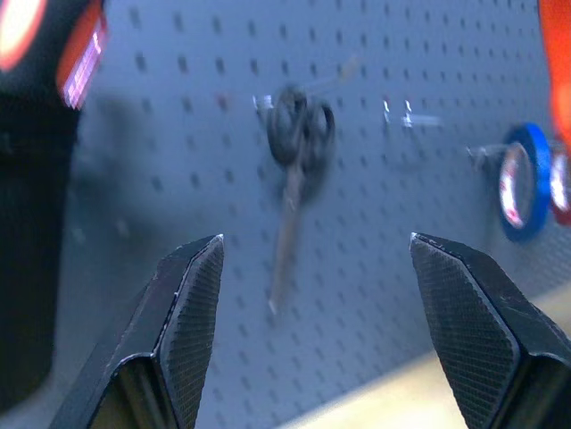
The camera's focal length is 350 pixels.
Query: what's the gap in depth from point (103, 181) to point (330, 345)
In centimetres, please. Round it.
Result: 12 centimetres
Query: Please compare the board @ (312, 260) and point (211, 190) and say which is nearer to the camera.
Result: point (211, 190)
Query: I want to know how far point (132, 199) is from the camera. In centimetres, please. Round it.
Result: 22 centimetres
